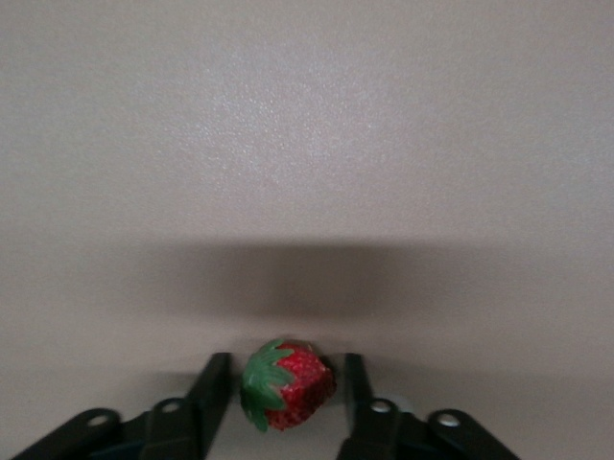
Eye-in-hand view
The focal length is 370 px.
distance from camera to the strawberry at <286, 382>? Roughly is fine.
13 cm.

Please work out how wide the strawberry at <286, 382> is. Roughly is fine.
3 cm.

